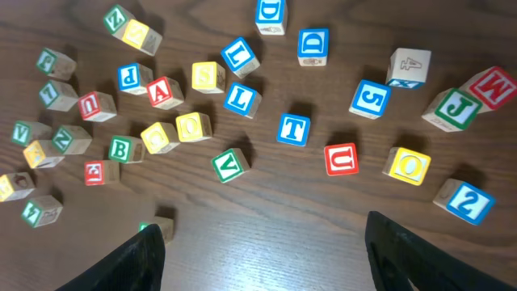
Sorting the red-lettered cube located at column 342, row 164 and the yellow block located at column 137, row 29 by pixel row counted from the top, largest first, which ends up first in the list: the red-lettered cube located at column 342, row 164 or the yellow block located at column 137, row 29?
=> The red-lettered cube
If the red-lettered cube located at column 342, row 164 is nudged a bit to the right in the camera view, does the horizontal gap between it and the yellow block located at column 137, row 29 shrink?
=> No
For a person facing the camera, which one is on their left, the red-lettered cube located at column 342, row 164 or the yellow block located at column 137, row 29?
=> The red-lettered cube
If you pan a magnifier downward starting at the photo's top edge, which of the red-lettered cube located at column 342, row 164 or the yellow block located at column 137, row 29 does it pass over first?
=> The yellow block
